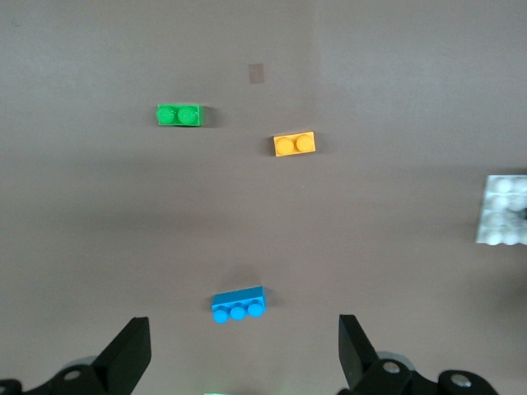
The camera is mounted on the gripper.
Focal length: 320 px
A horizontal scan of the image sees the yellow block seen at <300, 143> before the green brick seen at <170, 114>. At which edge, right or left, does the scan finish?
Left
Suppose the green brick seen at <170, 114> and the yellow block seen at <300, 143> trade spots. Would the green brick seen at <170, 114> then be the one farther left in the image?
No
